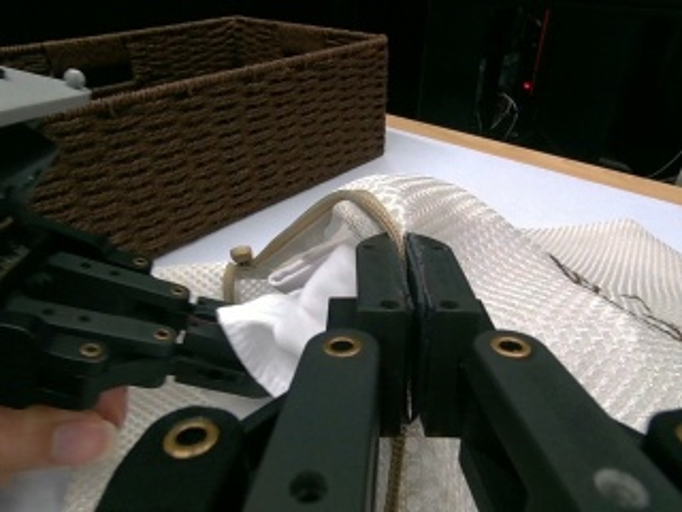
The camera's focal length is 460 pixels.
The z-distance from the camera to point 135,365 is 16 cm.
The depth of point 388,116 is 60 cm.
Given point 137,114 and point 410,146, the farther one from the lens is point 410,146.
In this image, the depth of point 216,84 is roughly 34 cm.
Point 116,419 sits 17 cm from the camera.
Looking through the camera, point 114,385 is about 15 cm away.
